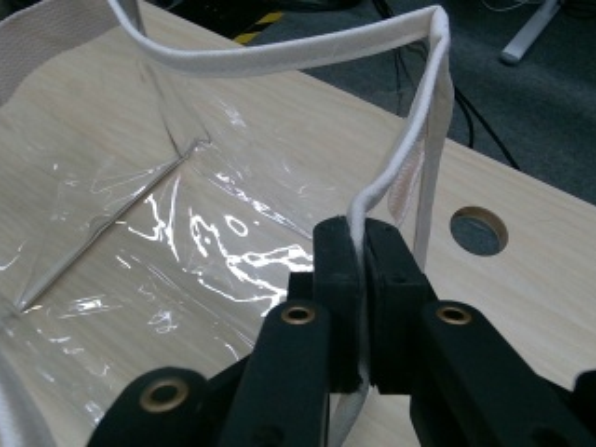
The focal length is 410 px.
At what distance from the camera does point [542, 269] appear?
~32 centimetres
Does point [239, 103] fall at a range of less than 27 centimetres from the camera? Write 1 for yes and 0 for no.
0
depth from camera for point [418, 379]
~8 centimetres
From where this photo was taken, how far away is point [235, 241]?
~34 centimetres
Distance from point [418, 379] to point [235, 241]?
~27 centimetres
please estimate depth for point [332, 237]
~10 centimetres
